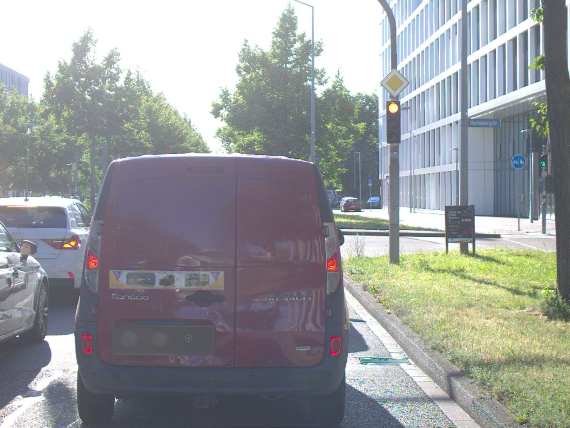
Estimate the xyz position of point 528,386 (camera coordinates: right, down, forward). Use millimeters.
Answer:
(1782, 1255, 8962)

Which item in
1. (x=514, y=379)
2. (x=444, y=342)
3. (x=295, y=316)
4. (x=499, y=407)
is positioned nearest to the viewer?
(x=295, y=316)

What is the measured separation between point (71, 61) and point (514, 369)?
61844 millimetres

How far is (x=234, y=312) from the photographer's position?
7561 millimetres

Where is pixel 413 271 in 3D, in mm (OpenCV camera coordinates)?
(2190, 986, 20933)

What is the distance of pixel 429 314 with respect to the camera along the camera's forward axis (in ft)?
46.7

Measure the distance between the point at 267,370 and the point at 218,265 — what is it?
70 centimetres

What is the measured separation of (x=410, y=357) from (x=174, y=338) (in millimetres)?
4839

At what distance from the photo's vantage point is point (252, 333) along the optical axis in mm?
7484

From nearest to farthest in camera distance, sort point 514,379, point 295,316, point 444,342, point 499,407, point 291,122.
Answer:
point 295,316 < point 499,407 < point 514,379 < point 444,342 < point 291,122

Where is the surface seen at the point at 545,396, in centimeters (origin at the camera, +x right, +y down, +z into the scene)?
(180, 126, 847)

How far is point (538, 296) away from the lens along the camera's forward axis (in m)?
16.9

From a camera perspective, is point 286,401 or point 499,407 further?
point 499,407

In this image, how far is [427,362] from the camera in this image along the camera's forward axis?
1128 cm

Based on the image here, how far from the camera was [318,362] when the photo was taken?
24.8 feet

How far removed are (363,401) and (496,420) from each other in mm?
1394

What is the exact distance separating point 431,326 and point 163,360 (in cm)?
595

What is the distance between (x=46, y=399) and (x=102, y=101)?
196 feet

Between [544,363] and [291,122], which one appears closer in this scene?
[544,363]

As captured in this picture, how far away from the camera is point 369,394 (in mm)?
9606

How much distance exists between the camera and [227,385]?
740 centimetres

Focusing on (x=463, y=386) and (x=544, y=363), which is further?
(x=544, y=363)

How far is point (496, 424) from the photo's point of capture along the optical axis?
7940 millimetres
